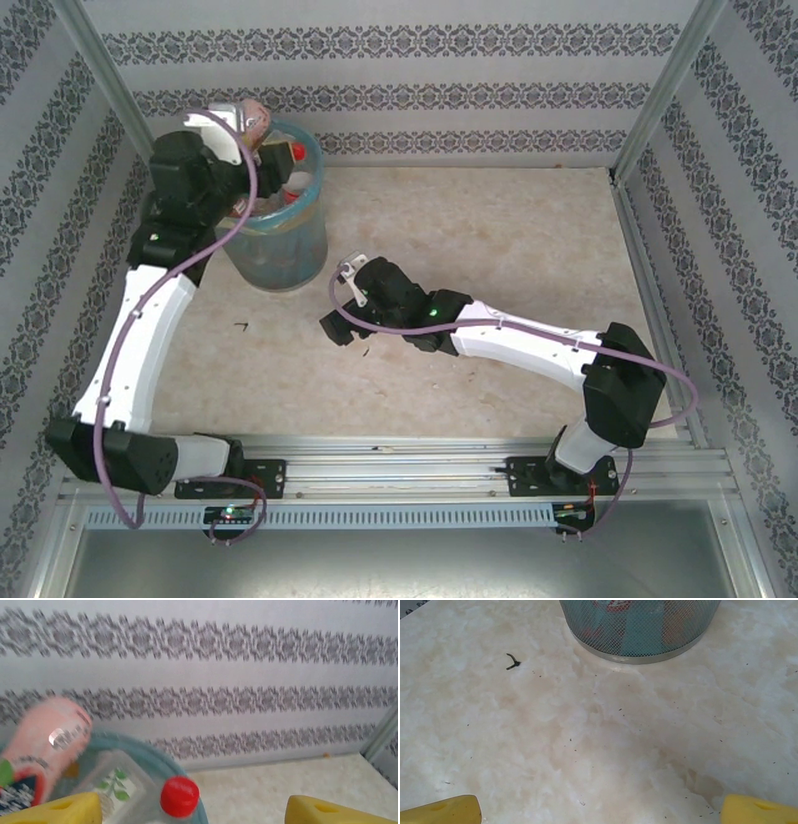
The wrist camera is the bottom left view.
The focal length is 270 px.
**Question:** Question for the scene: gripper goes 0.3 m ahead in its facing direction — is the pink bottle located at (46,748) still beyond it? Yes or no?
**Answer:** No.

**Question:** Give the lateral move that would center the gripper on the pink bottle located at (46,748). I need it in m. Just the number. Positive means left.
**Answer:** 0.136

